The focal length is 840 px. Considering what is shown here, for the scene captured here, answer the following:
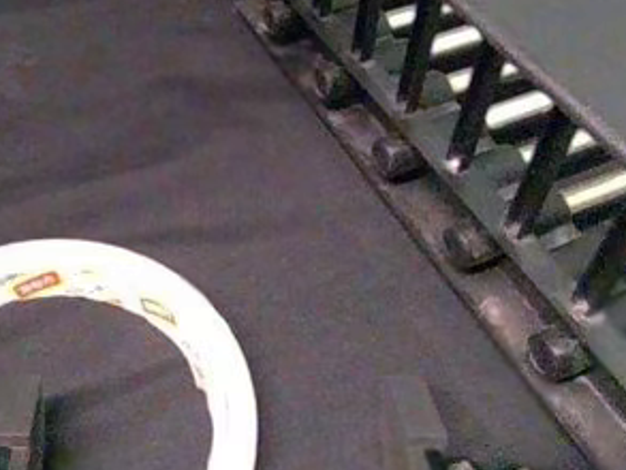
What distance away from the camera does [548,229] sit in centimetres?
21.0

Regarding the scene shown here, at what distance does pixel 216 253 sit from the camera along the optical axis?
0.22 meters

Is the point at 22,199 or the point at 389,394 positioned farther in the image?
the point at 22,199

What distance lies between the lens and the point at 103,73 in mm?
256

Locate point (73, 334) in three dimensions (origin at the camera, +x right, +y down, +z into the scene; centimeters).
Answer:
(-5.7, 2.4, 19.7)

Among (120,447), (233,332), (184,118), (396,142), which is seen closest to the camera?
(120,447)

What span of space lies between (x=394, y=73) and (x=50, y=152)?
10.0cm

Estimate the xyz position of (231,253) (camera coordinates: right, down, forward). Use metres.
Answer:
(-0.021, 0.005, 0.217)

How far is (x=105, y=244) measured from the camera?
203mm

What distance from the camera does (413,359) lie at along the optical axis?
20.3 cm

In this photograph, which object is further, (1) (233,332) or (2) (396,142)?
(2) (396,142)

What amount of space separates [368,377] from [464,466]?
0.126 feet

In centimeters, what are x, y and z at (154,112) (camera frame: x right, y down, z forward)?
(-4.7, -3.7, 24.6)

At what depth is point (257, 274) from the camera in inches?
8.39

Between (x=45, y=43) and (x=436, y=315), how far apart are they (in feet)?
0.49

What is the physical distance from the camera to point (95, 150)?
23.5 cm

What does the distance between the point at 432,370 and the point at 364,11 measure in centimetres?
9.5

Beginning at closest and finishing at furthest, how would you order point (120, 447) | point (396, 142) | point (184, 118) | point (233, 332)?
point (120, 447) < point (233, 332) < point (396, 142) < point (184, 118)

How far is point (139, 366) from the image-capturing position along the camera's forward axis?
194 millimetres

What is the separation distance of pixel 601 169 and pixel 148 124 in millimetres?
124

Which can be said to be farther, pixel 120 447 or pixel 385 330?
pixel 385 330

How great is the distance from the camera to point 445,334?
0.682 ft

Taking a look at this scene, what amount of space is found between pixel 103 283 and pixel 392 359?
70mm
